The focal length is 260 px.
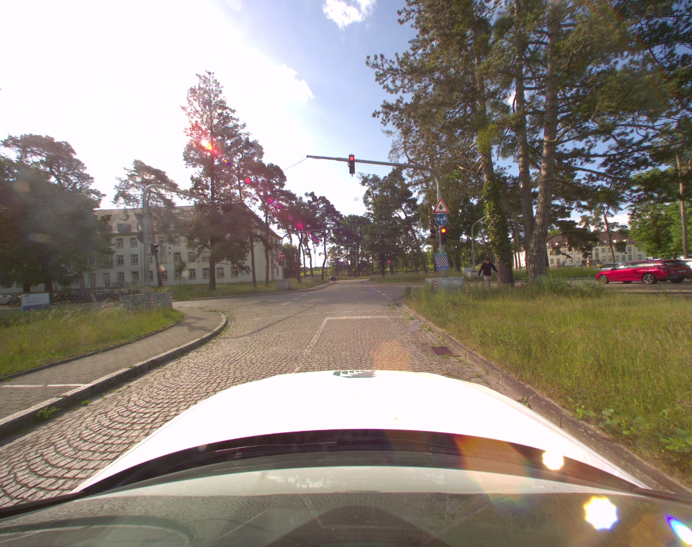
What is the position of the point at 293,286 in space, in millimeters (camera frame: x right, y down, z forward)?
(-7517, 1886, 33847)

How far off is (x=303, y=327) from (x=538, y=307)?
252 inches

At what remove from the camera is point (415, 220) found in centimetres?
3992

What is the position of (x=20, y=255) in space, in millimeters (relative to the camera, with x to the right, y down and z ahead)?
(-26675, -1339, 20921)

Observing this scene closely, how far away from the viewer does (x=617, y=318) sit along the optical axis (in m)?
5.31

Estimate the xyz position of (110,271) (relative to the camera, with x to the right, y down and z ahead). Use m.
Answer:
(-49.40, -0.10, 53.26)

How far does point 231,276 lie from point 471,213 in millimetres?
46111

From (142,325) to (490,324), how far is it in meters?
9.57

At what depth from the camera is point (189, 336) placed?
23.4 feet

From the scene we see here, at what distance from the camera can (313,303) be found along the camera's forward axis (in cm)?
1449

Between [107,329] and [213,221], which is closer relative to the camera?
[107,329]

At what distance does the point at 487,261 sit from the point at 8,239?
34.3 meters

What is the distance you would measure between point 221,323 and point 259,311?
3.73 metres

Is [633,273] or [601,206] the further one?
[633,273]

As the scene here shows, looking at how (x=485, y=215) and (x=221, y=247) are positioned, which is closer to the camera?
(x=485, y=215)

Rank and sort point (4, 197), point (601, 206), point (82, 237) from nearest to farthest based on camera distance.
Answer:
1. point (601, 206)
2. point (4, 197)
3. point (82, 237)

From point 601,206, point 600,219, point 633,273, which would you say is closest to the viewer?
point 601,206

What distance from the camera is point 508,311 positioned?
275 inches

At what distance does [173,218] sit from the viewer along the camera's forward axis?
1685 inches

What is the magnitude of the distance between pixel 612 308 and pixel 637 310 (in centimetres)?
40

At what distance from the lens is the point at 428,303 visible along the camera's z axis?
9404mm

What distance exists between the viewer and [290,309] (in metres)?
12.4

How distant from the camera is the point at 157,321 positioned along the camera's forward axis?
28.9 feet
